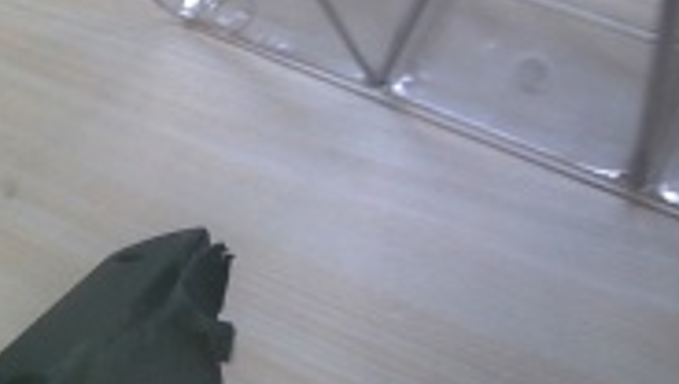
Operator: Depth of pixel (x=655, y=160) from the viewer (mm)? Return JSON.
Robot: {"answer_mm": 211}
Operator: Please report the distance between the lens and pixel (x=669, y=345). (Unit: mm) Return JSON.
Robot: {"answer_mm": 197}
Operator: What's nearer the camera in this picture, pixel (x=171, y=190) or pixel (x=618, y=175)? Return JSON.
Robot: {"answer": "pixel (x=618, y=175)"}
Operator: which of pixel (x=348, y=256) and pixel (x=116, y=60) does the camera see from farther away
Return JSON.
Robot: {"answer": "pixel (x=116, y=60)"}
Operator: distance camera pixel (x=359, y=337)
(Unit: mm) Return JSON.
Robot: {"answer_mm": 224}
